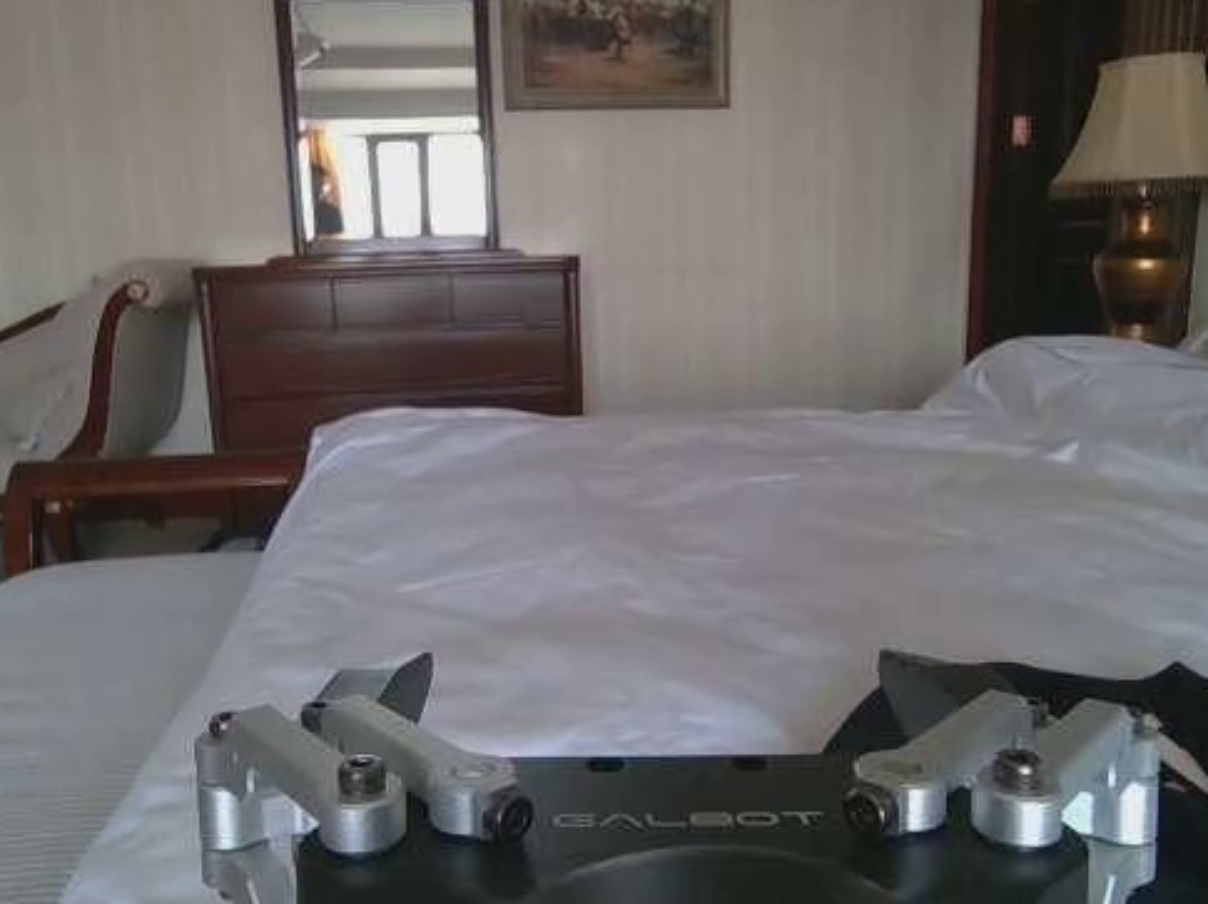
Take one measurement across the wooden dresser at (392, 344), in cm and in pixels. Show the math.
Real size ≈ 111.7 cm
Endpoints: (208, 361), (580, 327)
Size in the image = √((580 - 208)² + (361 - 327)²) = 374 px
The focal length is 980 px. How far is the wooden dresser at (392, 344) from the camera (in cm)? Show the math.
Distance = focal length × real size / size in the image = 980 × 111.7 / 374 = 292.7 cm
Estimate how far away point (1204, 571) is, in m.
0.803
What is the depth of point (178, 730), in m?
0.591
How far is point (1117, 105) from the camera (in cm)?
232.4
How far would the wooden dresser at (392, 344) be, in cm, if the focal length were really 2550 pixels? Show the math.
Distance = focal length × real size / size in the image = 2550 × 111.7 / 374 = 761.6 cm
